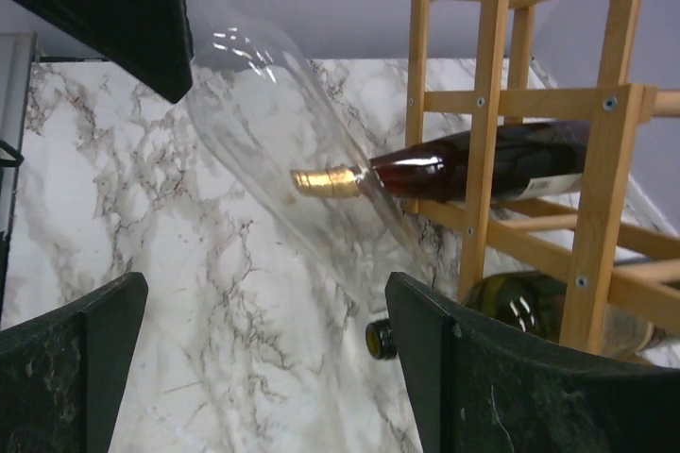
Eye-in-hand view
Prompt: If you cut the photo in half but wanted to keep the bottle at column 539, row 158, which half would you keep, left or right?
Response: right

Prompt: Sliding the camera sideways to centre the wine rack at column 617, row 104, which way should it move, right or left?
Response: right

